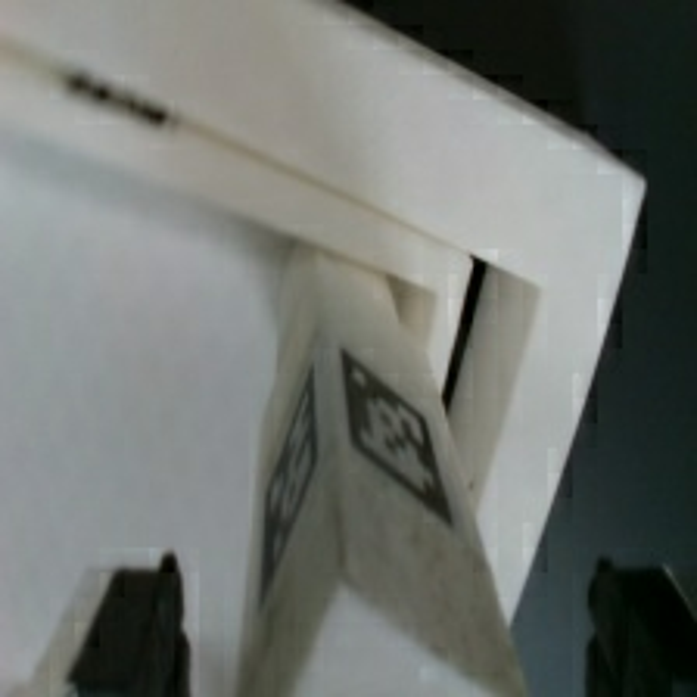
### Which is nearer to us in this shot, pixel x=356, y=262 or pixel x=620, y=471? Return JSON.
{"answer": "pixel x=356, y=262"}

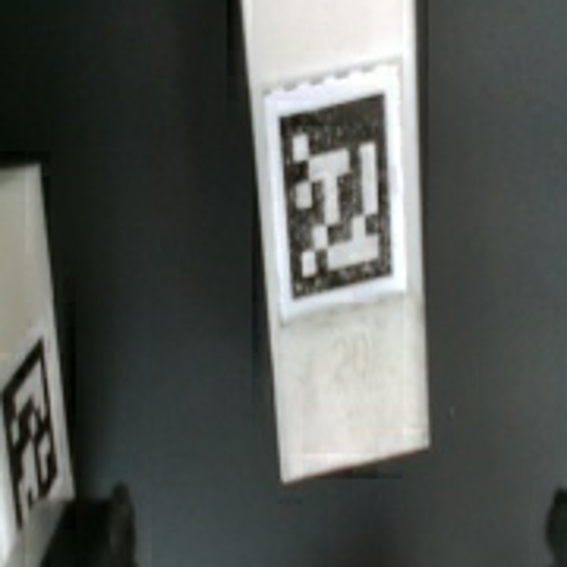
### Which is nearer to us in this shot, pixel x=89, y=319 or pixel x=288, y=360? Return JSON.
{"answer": "pixel x=288, y=360"}

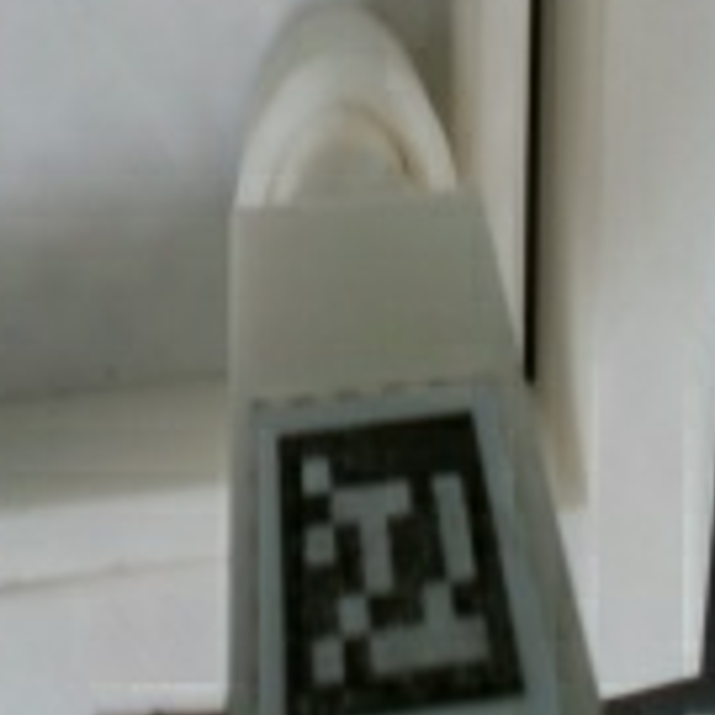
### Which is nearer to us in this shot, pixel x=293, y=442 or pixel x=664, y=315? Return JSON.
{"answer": "pixel x=293, y=442"}

